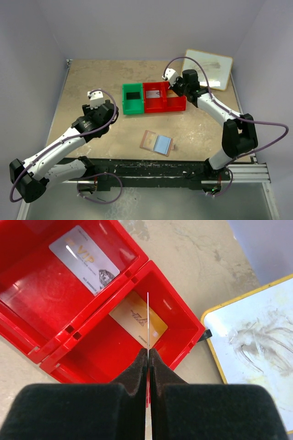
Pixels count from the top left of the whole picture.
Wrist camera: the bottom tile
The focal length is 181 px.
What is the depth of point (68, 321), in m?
0.249
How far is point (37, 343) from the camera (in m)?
0.201
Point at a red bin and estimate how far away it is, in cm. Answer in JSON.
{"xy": [176, 327], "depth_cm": 29.1}
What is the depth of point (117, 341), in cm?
27.6
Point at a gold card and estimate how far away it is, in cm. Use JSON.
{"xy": [130, 316], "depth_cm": 28.3}
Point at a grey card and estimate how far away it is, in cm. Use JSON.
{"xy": [85, 260], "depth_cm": 25.2}
